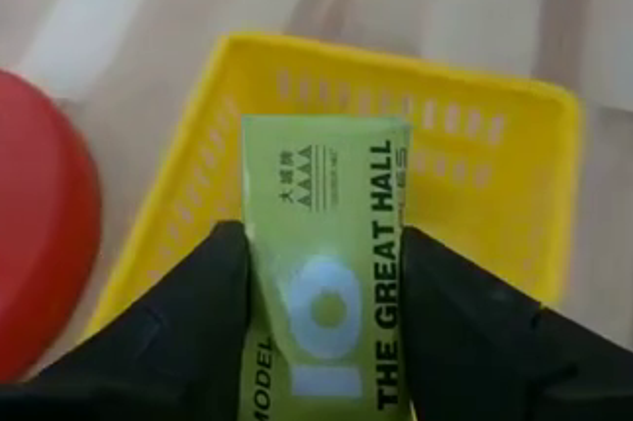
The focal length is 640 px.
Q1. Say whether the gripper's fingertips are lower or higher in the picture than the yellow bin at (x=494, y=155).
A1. lower

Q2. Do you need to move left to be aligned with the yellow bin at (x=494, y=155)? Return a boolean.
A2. false

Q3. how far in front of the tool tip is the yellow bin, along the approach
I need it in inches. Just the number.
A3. 4.1

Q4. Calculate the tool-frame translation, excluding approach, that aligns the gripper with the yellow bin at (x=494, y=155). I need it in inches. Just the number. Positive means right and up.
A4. [2.7, -0.9]

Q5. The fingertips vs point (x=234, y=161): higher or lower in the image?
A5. lower

